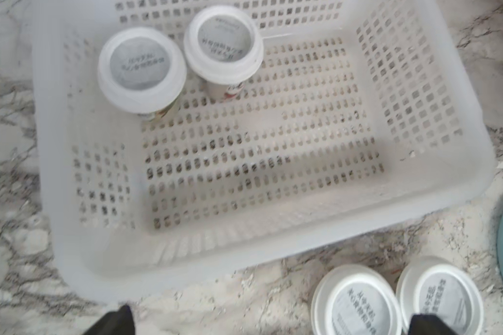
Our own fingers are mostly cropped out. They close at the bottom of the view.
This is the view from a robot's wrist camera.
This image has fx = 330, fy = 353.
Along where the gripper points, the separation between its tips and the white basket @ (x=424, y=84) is 0.237 meters.
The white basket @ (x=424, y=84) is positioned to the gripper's right.
